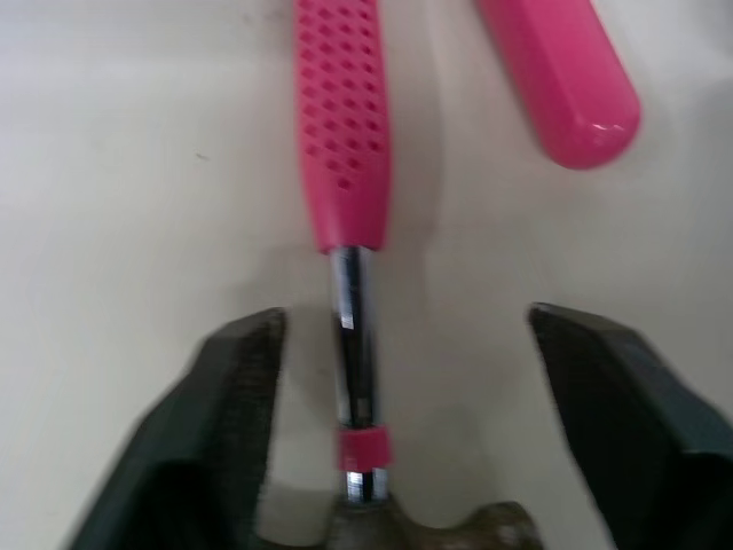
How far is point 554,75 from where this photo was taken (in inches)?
4.26

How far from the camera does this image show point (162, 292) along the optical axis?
0.105 meters

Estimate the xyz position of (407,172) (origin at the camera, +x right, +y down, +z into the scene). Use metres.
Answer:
(0.009, -0.026, 0.115)

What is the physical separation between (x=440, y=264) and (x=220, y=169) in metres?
0.059

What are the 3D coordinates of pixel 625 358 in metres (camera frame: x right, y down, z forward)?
(0.040, 0.013, 0.070)

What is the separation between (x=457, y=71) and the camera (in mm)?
119

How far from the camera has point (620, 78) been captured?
0.107 metres

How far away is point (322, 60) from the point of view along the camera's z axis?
108 millimetres

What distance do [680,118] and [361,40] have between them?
0.090 meters

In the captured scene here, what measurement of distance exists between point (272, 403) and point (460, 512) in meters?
0.050

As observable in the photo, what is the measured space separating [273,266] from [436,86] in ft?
0.209

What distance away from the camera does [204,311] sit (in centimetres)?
10.4

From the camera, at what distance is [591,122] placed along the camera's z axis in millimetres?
106

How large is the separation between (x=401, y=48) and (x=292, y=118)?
1.39 inches

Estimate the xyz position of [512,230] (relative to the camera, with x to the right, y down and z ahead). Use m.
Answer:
(0.036, -0.012, 0.115)

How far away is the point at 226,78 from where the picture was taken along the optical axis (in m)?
0.113

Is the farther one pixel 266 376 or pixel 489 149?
pixel 489 149

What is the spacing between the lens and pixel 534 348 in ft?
0.358

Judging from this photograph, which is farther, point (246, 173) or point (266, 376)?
point (246, 173)

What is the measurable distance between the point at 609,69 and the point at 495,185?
1.48 inches
